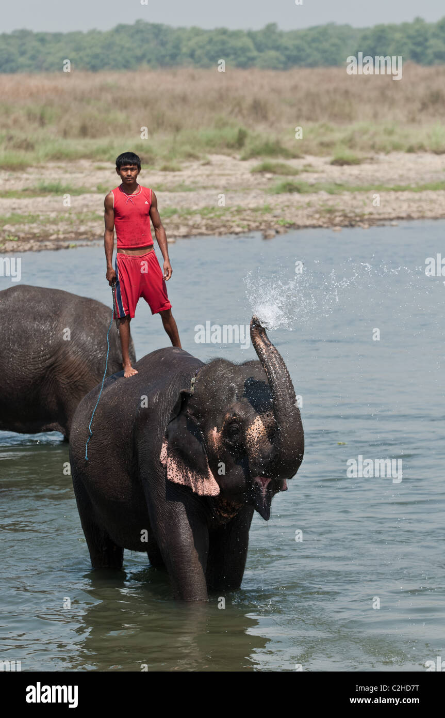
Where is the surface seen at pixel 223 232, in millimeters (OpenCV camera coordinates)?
(21, -2520, 46437)

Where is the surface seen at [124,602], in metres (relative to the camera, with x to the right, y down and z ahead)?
(-0.60, 1.48, 14.24)

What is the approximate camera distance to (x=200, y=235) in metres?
46.2

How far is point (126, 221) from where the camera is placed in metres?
14.8

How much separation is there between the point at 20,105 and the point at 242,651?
63475mm

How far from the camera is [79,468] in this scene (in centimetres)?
1388

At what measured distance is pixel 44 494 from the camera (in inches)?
756

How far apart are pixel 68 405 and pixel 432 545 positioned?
537 centimetres

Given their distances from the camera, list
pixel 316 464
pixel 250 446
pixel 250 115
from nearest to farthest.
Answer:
1. pixel 250 446
2. pixel 316 464
3. pixel 250 115

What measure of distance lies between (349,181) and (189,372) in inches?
1685

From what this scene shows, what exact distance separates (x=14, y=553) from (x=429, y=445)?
5559 millimetres

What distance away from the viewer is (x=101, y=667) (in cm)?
1241

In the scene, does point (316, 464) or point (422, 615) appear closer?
point (422, 615)

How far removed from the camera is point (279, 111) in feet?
262

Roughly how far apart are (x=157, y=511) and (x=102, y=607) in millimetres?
1855

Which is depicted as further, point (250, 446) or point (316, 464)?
point (316, 464)

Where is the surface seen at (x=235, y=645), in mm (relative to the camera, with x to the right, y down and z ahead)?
(71, 1583, 12891)

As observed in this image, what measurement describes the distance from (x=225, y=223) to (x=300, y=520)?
30.4m

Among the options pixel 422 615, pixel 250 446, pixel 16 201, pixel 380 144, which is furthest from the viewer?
pixel 380 144

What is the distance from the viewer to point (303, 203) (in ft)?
168

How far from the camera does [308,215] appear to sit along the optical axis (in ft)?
162

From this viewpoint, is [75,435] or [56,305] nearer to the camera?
[75,435]

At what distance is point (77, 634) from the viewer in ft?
44.0
